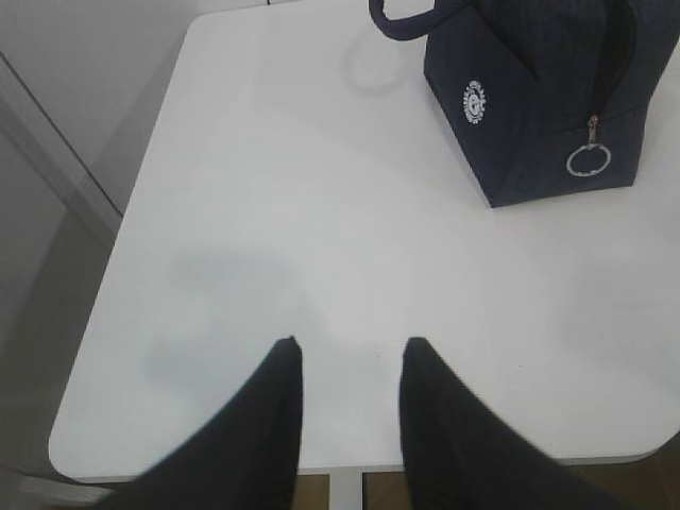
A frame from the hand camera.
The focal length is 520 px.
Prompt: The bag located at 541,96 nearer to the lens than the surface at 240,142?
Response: Yes

